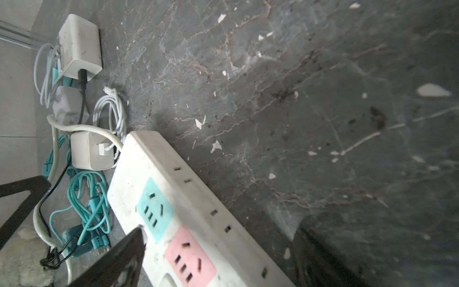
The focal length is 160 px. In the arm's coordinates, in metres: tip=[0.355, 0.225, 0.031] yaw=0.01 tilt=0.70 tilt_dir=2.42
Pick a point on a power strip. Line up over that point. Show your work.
Power strip: pixel (201, 250)
Going straight down, the gripper lands at: (223, 234)
Error right in the image ≈ -0.011 m
Error up in the image ≈ -0.009 m
Image right, in the arm's axes = (cos(yaw), sin(yaw)) = (cos(0.01), sin(0.01)) = (1.000, 0.010)
Image up, in the arm's axes = (-sin(yaw), cos(yaw)) = (-0.010, 1.000)
Move = error right × image right + error up × image up = -0.011 × (1.000, 0.010) + (-0.009) × (-0.010, 1.000) = (-0.011, -0.009) m
New position = tip + move = (0.355, 0.225) + (-0.011, -0.009) = (0.344, 0.216) m
Distance to move = √((-0.011)² + (-0.009)²) = 0.014 m
Already lined up (within 0.02 m)? 0.014 < 0.02, so yes
